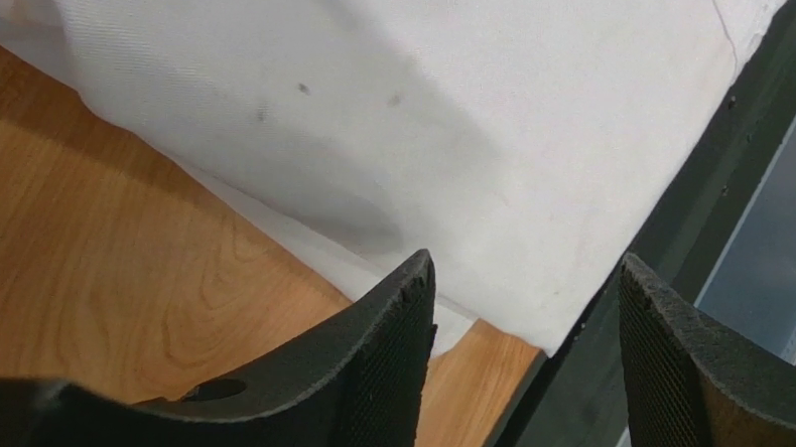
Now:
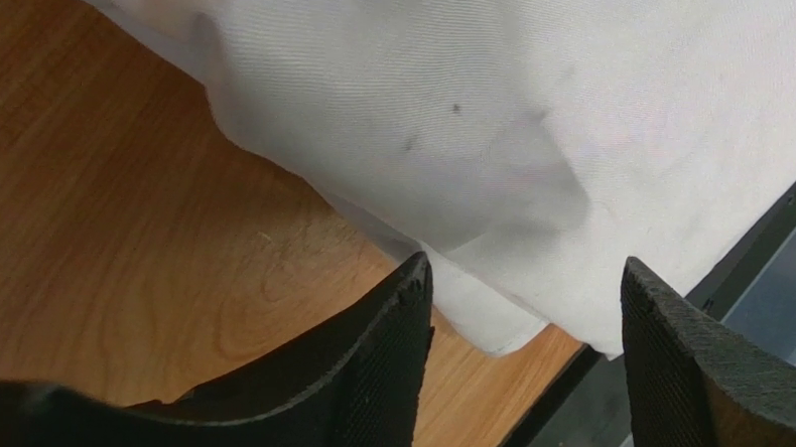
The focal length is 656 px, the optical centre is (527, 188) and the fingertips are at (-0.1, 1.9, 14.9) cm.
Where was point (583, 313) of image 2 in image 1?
[502, 303]
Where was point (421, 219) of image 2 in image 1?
[306, 204]
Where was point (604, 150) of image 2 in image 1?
[471, 133]
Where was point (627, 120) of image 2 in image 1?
[486, 104]
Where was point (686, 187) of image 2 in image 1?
[572, 170]
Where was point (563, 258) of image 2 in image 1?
[465, 244]
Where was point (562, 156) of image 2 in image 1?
[428, 139]
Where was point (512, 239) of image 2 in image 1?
[403, 224]
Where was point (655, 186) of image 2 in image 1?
[537, 169]
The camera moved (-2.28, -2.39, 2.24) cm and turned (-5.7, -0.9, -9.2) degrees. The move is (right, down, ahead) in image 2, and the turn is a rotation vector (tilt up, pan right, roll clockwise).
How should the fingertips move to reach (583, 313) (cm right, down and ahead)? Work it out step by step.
In image 1: (502, 303)
Lens distortion: small
Corrected for the turn = (502, 303) rotated by (5.7, 0.9, 9.2) degrees = (500, 232)
Disparity in x = 500 - 583 = -83 px
Pixels from centre = 500 - 527 = -27 px
Depth = (focal length × move right - pixels from centre × move ahead) / disparity = (656 × (-2.28) - (-27) × 2.24) / (-83) = (-1495.68 - (-60.48)) / (-83) = -1435.2 / (-83) = 17.3 cm
Right of the camera = (x - centre x) × depth / focal length = (583 - 527) × 17.3 / 656 = 1.5 cm
Down from the camera = (y - centre y) × depth / focal length = (313 - 188) × 17.3 / 656 = 3.3 cm
From the fingertips = (right, down, depth) - fingertips = (1.5, 3.3, 17.3) - (-0.1, 1.9, 14.9) = (1.6, 1.4, 2.4) cm
Would the fingertips close on that exact spot? no
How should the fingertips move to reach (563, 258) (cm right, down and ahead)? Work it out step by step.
In image 1: (465, 244)
Lens distortion: small
Corrected for the turn = (465, 244) rotated by (5.7, 0.9, 9.2) degrees = (473, 169)
Disparity in x = 473 - 563 = -90 px
Pixels from centre = 473 - 527 = -54 px
Depth = (focal length × move right - pixels from centre × move ahead) / disparity = (656 × (-2.28) - (-54) × 2.24) / (-90) = (-1495.68 - (-120.96)) / (-90) = -1374.72 / (-90) = 15.3 cm
Right of the camera = (x - centre x) × depth / focal length = (563 - 527) × 15.3 / 656 = 0.8 cm
Down from the camera = (y - centre y) × depth / focal length = (258 - 188) × 15.3 / 656 = 1.6 cm
From the fingertips = (right, down, depth) - fingertips = (0.8, 1.6, 15.3) - (-0.1, 1.9, 14.9) = (0.9, -0.3, 0.4) cm
Would the fingertips close on that exact spot? yes
